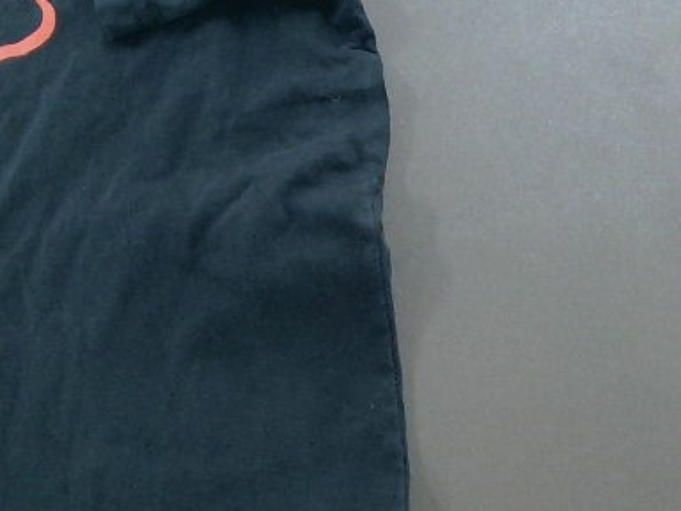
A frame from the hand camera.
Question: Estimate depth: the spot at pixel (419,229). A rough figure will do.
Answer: 34 cm.

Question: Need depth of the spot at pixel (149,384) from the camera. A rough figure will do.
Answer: 34 cm.

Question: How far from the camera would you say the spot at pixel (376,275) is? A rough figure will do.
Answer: 33 cm.

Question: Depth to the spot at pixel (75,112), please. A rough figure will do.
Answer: 40 cm.

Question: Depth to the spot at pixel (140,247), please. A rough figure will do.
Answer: 36 cm.

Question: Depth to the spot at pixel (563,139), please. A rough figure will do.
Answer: 34 cm.

